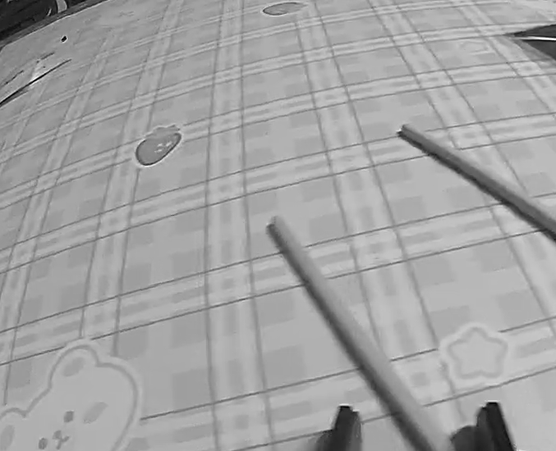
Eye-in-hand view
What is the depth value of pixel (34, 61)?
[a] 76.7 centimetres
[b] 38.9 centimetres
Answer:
[b]
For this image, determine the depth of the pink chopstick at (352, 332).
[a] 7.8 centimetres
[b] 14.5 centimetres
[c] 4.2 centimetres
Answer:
[b]
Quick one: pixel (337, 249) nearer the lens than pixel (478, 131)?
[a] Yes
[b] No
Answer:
[a]
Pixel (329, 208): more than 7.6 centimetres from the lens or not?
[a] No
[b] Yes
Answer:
[b]
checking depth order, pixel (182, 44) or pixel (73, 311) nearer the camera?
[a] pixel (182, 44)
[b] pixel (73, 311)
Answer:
[b]
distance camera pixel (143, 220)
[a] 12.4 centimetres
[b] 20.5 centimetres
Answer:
[b]
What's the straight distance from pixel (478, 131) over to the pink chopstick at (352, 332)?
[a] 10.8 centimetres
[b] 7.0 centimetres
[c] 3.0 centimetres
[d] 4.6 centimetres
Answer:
[a]
